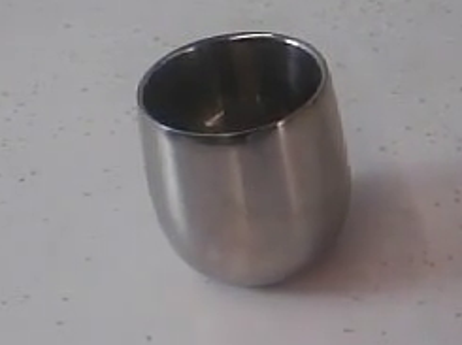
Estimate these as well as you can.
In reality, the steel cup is 7.3 centimeters wide.
